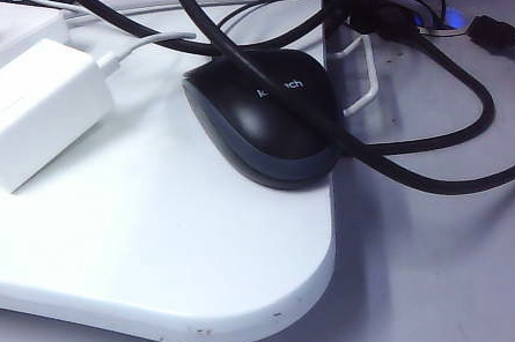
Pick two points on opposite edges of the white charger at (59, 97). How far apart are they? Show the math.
Real size ~ 4.9 cm
Edge pixels: (22, 53), (86, 130)
Size in pixels = sqrt((86 - 22)**2 + (130 - 53)**2) = 100 px
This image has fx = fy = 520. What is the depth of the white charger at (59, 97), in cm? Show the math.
Depth = focal length * real size / size in pixels = 520 * 4.9 / 100 = 25.5 cm
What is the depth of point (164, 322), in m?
0.185
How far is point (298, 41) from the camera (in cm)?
34.9
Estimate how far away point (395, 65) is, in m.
0.433
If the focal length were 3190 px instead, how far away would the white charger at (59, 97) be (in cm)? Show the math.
Depth = focal length * real size / size in pixels = 3190 * 4.9 / 100 = 156.3 cm
